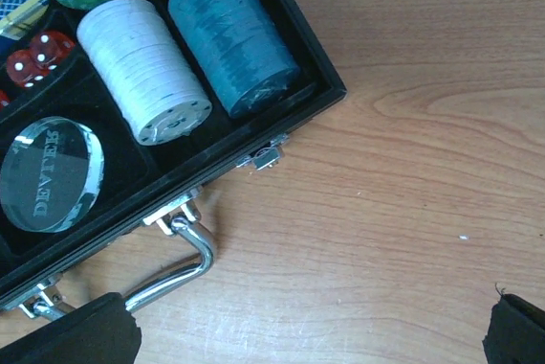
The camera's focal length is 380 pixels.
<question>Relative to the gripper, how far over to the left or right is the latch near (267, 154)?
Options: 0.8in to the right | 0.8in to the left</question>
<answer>0.8in to the left</answer>
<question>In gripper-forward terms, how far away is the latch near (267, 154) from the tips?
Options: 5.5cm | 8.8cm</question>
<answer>8.8cm</answer>
